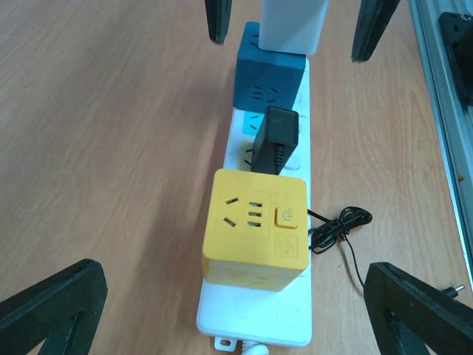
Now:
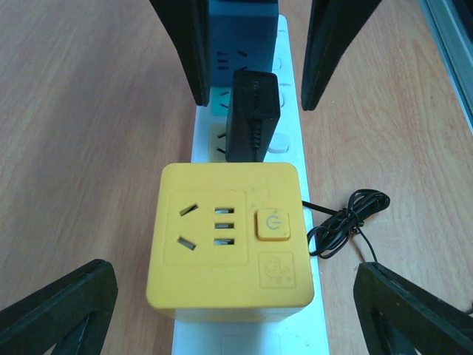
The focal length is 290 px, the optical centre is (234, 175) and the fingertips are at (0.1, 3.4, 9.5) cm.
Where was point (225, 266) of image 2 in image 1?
[253, 239]
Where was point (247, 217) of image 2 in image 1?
[270, 210]
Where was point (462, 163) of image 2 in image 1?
[434, 197]
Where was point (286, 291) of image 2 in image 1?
[291, 259]
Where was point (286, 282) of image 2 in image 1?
[291, 254]
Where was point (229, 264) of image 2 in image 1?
[256, 238]
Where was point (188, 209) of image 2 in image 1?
[231, 200]
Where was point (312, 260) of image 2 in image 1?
[308, 251]
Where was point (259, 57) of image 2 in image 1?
[286, 93]
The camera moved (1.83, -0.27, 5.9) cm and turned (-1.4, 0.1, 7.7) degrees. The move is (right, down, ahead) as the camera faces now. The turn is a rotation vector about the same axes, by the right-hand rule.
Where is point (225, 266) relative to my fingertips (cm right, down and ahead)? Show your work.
In image 1: (253, 239)
Lens distortion: small
Corrected for the turn = (253, 239) rotated by (1.4, -0.1, -7.7) degrees = (260, 229)
Disparity in y = 229 − 266 = -37 px
Pixels from centre = 229 − 175 = 54 px
Depth = (focal length × move down − pixels from centre × move ahead) / disparity = (290 × (-0.27) − 54 × 5.9) / (-37) = (-78.3 − 318.6) / (-37) = -396.9 / (-37) = 10.7 cm
Right of the camera = (x − centre x) × depth / focal length = (225 − 234) × 10.7 / 290 = -0.3 cm
Down from the camera = (y − centre y) × depth / focal length = (266 − 175) × 10.7 / 290 = 3.4 cm
From the fingertips = (right, down, depth) − fingertips = (-0.3, 3.4, 10.7) − (0.1, 3.4, 9.5) = (-0.4, 0.0, 1.2) cm
Is that point where the fingertips would close? maybe
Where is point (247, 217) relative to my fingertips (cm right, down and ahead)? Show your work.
In image 1: (270, 210)
Lens distortion: small
Corrected for the turn = (270, 210) rotated by (1.4, -0.1, -7.7) degrees = (273, 198)
Disparity in x = 273 − 247 = 26 px
Pixels from centre = 273 − 234 = 39 px
Depth = (focal length × move right − pixels from centre × move ahead) / disparity = (290 × 1.83 − 39 × 5.9) / 26 = (530.7 − 230.1) / 26 = 300.6 / 26 = 11.6 cm
Right of the camera = (x − centre x) × depth / focal length = (247 − 234) × 11.6 / 290 = 0.5 cm
Down from the camera = (y − centre y) × depth / focal length = (217 − 175) × 11.6 / 290 = 1.7 cm
From the fingertips = (right, down, depth) − fingertips = (0.5, 1.7, 11.6) − (0.1, 3.4, 9.5) = (0.4, -1.7, 2.1) cm
Is that point where the fingertips would close? no
